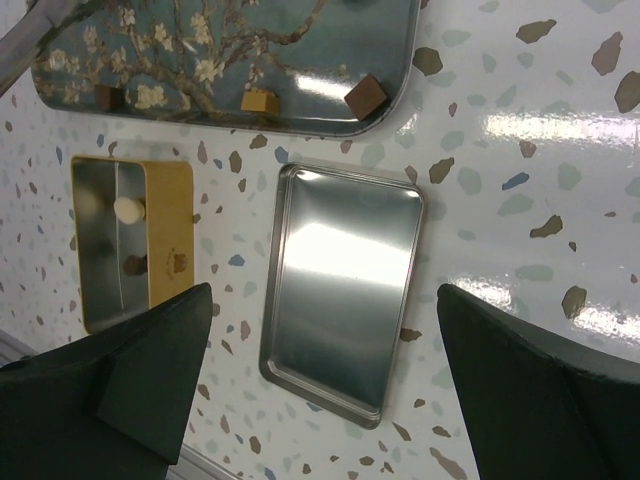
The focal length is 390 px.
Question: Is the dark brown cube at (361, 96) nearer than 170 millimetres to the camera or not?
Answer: No

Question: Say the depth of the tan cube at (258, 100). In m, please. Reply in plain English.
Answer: Measured from the camera, the tan cube at (258, 100) is 0.29 metres away.

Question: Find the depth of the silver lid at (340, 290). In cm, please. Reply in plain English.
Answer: The range from the camera to the silver lid at (340, 290) is 31 centimetres.

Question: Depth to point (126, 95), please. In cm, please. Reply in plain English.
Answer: In camera coordinates, point (126, 95) has a depth of 39 centimetres.

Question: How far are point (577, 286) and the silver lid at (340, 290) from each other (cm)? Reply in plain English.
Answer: The direct distance between point (577, 286) and the silver lid at (340, 290) works out to 16 centimetres.

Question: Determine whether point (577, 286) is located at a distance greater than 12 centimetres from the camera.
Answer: Yes

